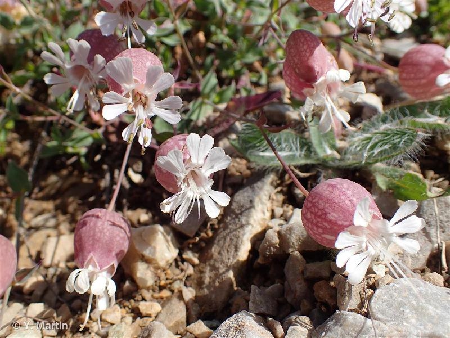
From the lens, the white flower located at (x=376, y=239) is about 4 inches away.
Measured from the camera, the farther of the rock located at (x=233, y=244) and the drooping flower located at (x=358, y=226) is the rock.
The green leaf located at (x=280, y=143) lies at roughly 6 inches from the camera.
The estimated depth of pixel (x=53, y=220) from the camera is 6 inches.
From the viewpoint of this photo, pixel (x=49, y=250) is 6 inches away.
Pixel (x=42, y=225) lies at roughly 6 inches from the camera.
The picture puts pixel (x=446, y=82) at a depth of 5 inches.
